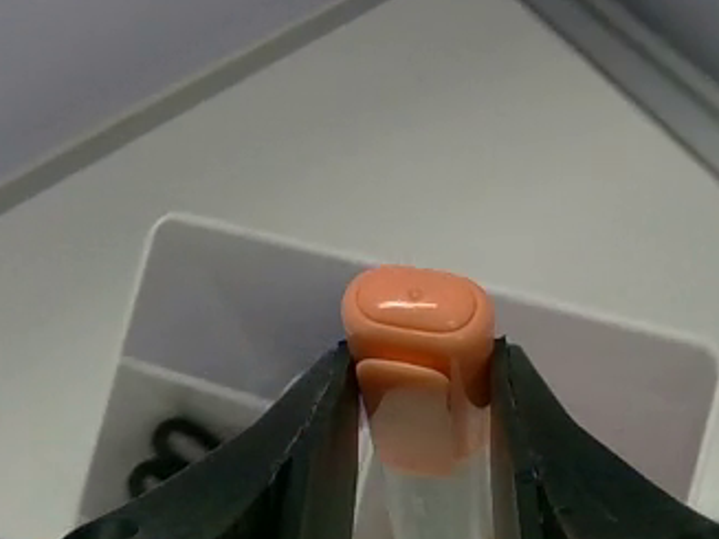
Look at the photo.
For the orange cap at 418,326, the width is 2.0 centimeters.
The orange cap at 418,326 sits 13.1 centimeters from the camera.
